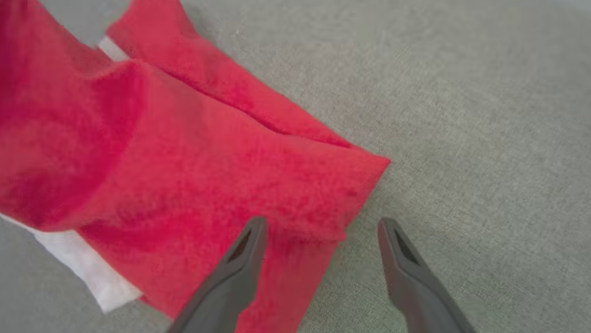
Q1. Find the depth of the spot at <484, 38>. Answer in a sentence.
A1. Looking through the camera, the spot at <484, 38> is about 19.2 centimetres away.

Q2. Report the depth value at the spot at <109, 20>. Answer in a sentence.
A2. The camera sees the spot at <109, 20> at a depth of 24.8 centimetres.

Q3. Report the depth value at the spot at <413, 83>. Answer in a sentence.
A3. The range from the camera to the spot at <413, 83> is 18.4 centimetres.

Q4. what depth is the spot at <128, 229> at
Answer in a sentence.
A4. The spot at <128, 229> sits 14.9 centimetres from the camera.

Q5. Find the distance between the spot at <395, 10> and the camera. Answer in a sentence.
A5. The depth of the spot at <395, 10> is 20.9 centimetres.

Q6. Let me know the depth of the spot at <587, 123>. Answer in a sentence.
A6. The estimated depth of the spot at <587, 123> from the camera is 16.2 centimetres.

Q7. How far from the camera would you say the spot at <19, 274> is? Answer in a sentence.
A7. The camera depth at the spot at <19, 274> is 20.7 centimetres.

